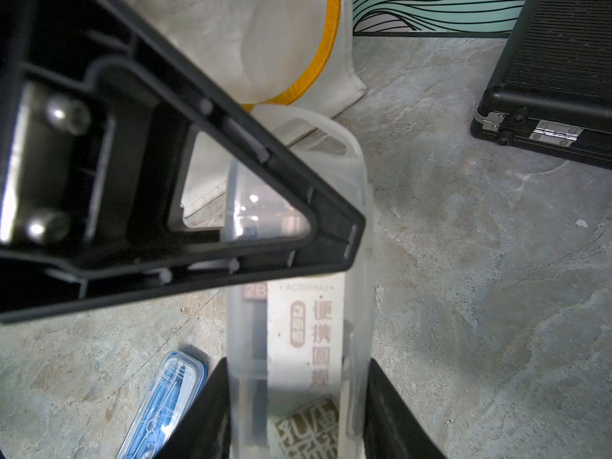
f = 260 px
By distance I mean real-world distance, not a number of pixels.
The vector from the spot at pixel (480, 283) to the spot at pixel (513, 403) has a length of 0.090 m.
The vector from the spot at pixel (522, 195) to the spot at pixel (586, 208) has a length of 0.050 m.
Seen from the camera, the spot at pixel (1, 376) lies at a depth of 0.314 m.
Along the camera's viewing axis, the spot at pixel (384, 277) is 0.272 m out.
